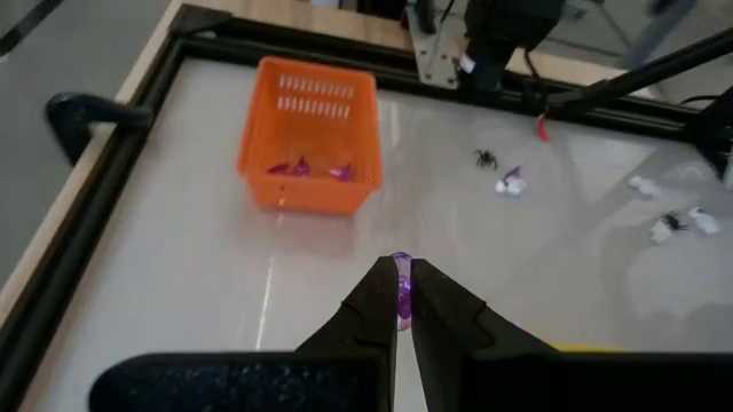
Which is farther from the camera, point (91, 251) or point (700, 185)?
point (700, 185)

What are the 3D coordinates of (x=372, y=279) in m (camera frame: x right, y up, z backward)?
(0.001, -0.017, -0.089)

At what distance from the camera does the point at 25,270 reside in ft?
0.803

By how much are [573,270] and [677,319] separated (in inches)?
4.29

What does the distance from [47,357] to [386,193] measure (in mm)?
278

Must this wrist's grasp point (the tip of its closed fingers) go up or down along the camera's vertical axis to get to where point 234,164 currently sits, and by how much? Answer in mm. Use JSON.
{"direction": "up", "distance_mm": 62}

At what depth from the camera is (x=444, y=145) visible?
426 mm

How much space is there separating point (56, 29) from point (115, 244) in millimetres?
1957

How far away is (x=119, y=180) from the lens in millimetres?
303

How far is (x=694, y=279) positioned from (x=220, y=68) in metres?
0.569

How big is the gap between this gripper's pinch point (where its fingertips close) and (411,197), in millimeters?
265

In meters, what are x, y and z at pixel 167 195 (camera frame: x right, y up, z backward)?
(-0.171, 0.012, -0.312)

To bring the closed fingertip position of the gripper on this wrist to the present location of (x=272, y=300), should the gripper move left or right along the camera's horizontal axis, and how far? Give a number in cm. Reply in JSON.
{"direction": "left", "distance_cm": 8.4}

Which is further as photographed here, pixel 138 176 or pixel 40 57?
pixel 40 57

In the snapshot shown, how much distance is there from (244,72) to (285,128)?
10.1 cm

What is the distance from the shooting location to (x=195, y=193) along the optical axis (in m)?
0.319

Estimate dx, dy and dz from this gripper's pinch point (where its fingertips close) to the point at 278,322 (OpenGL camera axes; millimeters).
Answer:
(-77, -64, -162)

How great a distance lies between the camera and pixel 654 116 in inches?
22.10

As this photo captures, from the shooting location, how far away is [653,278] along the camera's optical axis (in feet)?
1.242

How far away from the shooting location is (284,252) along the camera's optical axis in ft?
1.000

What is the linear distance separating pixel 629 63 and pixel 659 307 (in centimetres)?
235.5

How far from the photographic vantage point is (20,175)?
1166 millimetres

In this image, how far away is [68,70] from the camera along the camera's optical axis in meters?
1.478

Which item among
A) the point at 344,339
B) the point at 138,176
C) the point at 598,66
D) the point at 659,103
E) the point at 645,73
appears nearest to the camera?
the point at 344,339

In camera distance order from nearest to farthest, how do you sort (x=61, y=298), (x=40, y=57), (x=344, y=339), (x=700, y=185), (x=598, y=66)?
(x=344, y=339) < (x=61, y=298) < (x=700, y=185) < (x=598, y=66) < (x=40, y=57)

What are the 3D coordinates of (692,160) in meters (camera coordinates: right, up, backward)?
(0.464, 0.070, -0.527)

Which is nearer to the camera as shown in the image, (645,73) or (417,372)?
(417,372)
